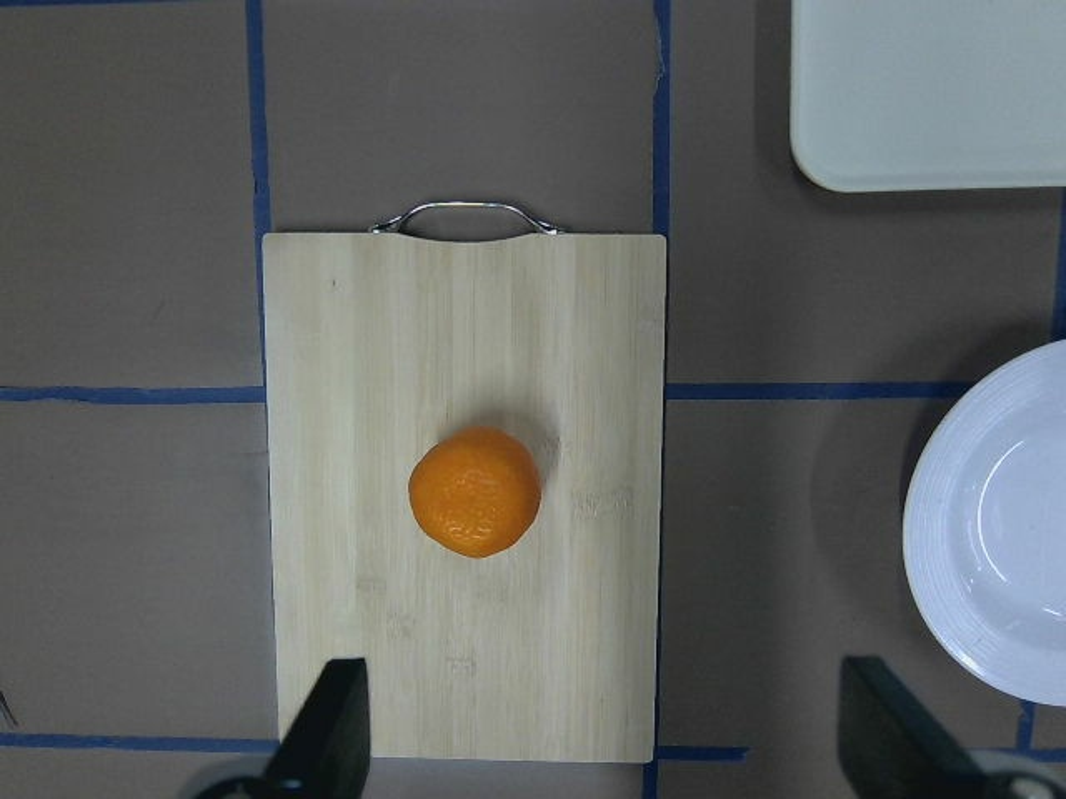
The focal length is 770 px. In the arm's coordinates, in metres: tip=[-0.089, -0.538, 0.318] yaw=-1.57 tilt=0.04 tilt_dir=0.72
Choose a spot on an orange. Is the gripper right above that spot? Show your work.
Orange: pixel (475, 483)
Going straight down, the gripper lands at: (576, 454)
Offset right in the picture ≈ -0.054 m
Offset up in the picture ≈ -0.004 m
Picture right, in the arm's axes = (cos(yaw), sin(yaw)) = (cos(-1.57), sin(-1.57)) = (0.001, -1.000)
Picture up, in the arm's axes = (-sin(yaw), cos(yaw)) = (1.000, 0.001)
Move = offset right * picture right + offset up * picture up = -0.054 * (0.001, -1.000) + (-0.004) * (1.000, 0.001) = (-0.004, 0.054) m
Goal = tip + move = (-0.089, -0.538) + (-0.004, 0.054) = (-0.093, -0.484) m
Length of the move = sqrt((-0.004)^2 + 0.054^2) = 0.054 m
Lined up (within 0.02 m)? 0.054 >= 0.02, so no
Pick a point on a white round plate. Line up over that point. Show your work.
White round plate: pixel (986, 498)
Going straight down, the gripper lands at: (576, 454)
Offset right in the picture ≈ 0.244 m
Offset up in the picture ≈ -0.029 m
Picture right, in the arm's axes = (cos(yaw), sin(yaw)) = (cos(-1.57), sin(-1.57)) = (0.001, -1.000)
Picture up, in the arm's axes = (-sin(yaw), cos(yaw)) = (1.000, 0.001)
Move = offset right * picture right + offset up * picture up = 0.244 * (0.001, -1.000) + (-0.029) * (1.000, 0.001) = (-0.029, -0.244) m
Goal = tip + move = (-0.089, -0.538) + (-0.029, -0.244) = (-0.118, -0.782) m
Length of the move = sqrt((-0.029)^2 + (-0.244)^2) = 0.246 m
Lined up before the move (within 0.02 m)? 0.246 >= 0.02, so no
